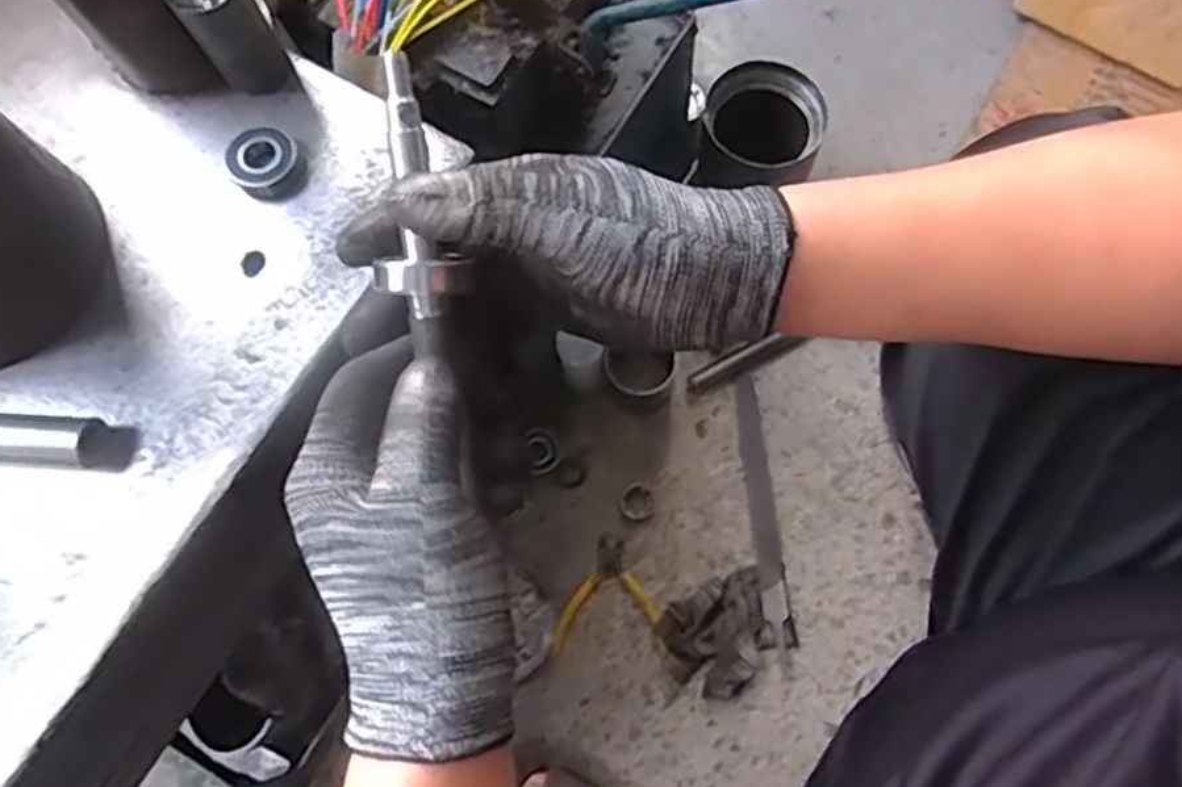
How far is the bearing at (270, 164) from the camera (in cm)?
47.3
